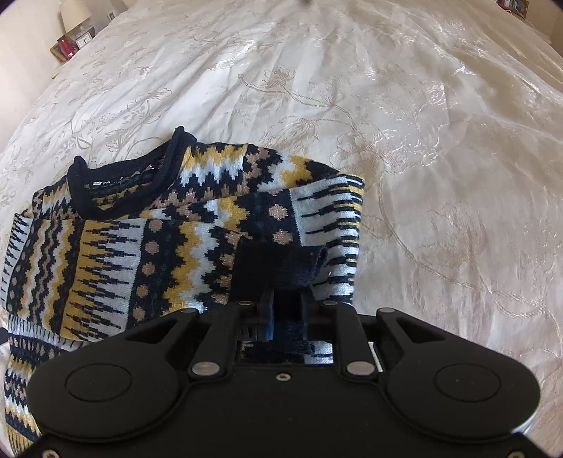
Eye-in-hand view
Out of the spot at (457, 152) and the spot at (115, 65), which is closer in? Pretty sure it's the spot at (457, 152).
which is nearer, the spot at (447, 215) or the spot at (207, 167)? Looks like the spot at (447, 215).
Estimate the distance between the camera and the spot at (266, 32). About 35.5 cm from the camera.
